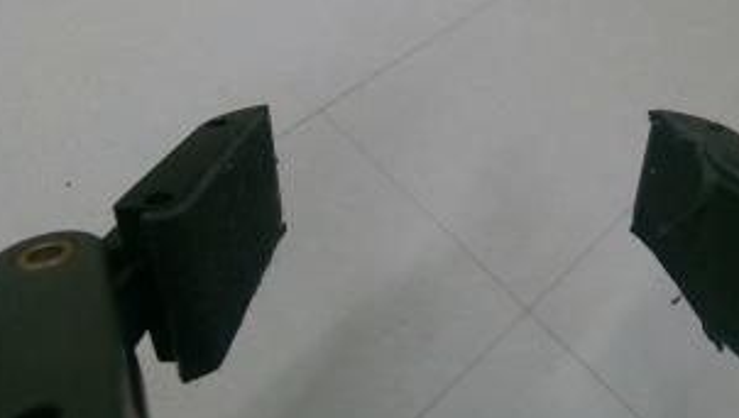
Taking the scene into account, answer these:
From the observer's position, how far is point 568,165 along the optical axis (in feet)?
0.53

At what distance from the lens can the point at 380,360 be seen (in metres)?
0.14

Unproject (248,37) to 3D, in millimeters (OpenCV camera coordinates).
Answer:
(-44, -63, 198)

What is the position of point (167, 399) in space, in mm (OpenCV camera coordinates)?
(-48, 46, 135)

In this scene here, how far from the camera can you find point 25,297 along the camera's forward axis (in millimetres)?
70

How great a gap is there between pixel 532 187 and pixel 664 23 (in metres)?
0.10

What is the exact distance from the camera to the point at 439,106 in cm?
17.6

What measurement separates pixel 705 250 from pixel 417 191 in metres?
0.09

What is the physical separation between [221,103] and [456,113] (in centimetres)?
7.8

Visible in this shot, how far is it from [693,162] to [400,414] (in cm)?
8.7

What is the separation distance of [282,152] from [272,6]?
7.0cm

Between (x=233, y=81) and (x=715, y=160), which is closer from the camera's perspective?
(x=715, y=160)

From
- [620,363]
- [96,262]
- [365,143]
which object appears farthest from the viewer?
[365,143]

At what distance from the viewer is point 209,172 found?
0.276 feet

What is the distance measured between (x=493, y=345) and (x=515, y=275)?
0.83 inches

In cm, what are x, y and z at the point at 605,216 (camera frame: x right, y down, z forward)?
(7.0, 0.2, 15.2)

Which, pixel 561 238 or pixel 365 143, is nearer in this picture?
pixel 561 238

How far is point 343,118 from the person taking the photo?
17.6cm

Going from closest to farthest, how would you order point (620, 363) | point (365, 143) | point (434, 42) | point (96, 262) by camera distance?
point (96, 262) < point (620, 363) < point (365, 143) < point (434, 42)

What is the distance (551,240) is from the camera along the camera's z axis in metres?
0.15

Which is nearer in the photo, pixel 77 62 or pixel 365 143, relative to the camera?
pixel 365 143

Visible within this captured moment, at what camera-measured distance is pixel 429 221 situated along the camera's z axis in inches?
6.11

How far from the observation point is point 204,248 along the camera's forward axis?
3.17 inches
